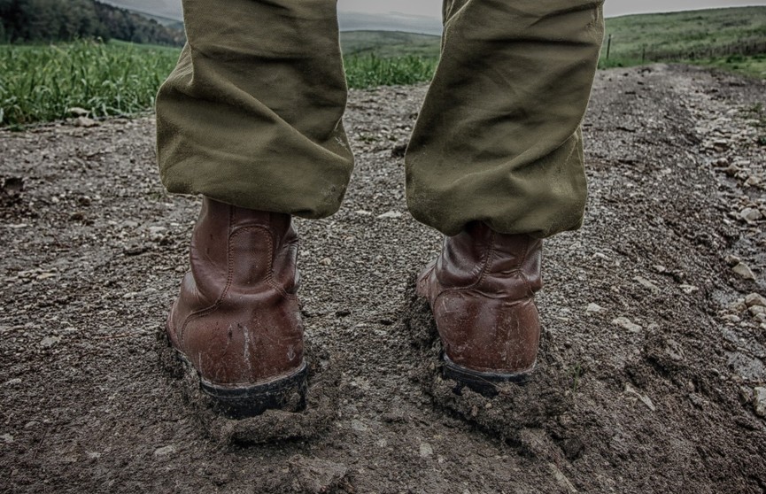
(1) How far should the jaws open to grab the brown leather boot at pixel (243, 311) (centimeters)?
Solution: 9.1 cm
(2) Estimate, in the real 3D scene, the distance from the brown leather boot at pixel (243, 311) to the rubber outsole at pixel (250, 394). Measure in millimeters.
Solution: 59 mm
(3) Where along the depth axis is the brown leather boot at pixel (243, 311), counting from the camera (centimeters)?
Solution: 70.6 cm
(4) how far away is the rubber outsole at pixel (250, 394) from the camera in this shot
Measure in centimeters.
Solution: 71.2 cm
